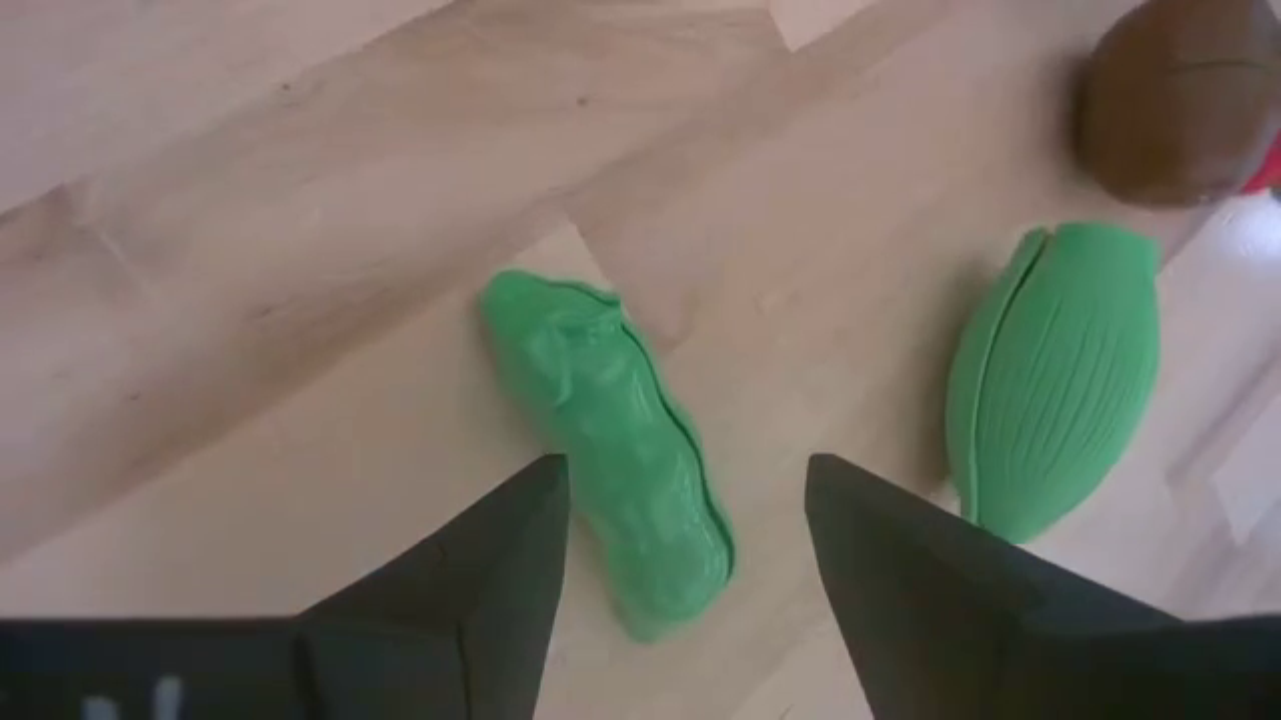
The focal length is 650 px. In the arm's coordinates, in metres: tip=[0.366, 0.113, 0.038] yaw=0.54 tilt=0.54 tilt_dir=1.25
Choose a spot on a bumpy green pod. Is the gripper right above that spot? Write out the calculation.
Bumpy green pod: at (609, 465)
Going straight down, the gripper lands at: (628, 451)
Offset right in the image ~ -0.003 m
Offset up in the image ~ -0.003 m
Image right, in the arm's axes = (cos(yaw), sin(yaw)) = (cos(0.54), sin(0.54)) = (0.858, 0.514)
Image up, in the arm's axes = (-sin(yaw), cos(yaw)) = (-0.514, 0.858)
Move = offset right * image right + offset up * image up = -0.003 * (0.858, 0.514) + (-0.003) * (-0.514, 0.858) = (-0.001, -0.004) m
Goal = tip + move = (0.366, 0.113) + (-0.001, -0.004) = (0.365, 0.109) m
Length of the move = sqrt((-0.001)**2 + (-0.004)**2) = 0.004 m
Lined up (within 0.02 m)? 0.004 < 0.02, so yes
